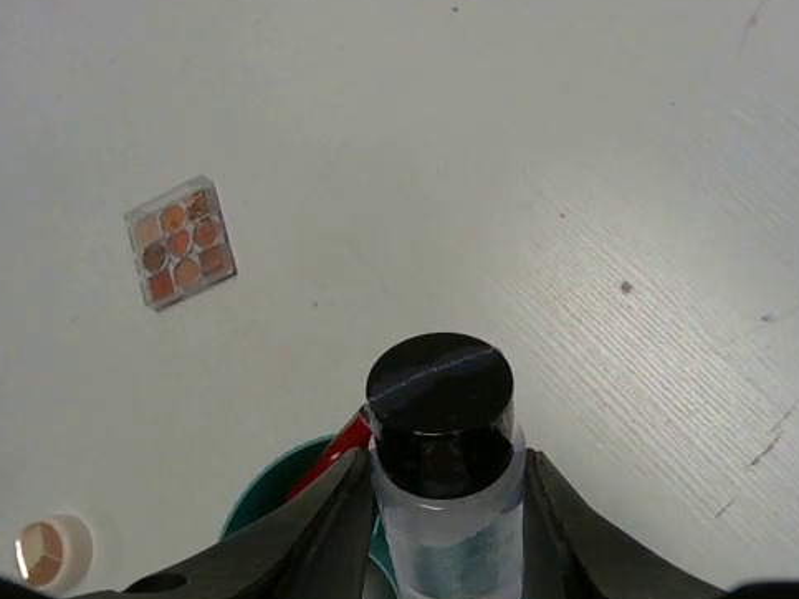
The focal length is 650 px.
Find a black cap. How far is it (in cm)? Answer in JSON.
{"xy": [440, 386], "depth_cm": 12.8}
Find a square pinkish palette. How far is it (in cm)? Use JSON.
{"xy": [181, 244], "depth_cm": 42.8}
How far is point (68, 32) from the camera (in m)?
0.480
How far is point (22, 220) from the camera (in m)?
0.473
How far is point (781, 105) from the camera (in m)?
0.343
